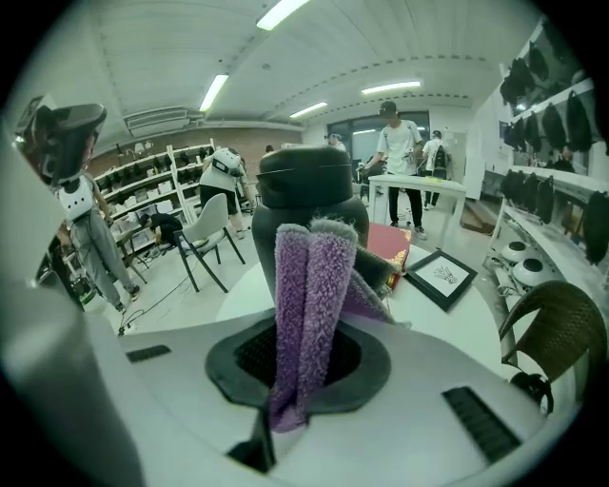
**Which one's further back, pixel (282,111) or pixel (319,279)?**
Pixel (282,111) is further.

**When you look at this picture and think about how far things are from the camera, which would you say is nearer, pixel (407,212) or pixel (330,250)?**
Pixel (330,250).

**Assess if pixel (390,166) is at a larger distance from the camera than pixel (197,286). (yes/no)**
Yes

